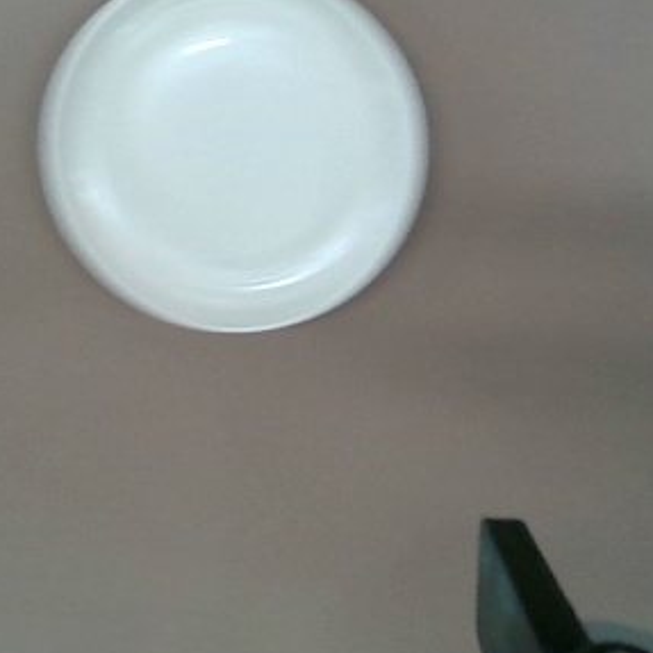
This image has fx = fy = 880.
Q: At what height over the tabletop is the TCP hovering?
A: 34.0 cm
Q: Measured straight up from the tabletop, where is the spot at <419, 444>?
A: 0.0 cm
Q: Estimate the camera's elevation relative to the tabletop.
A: 48.5 cm
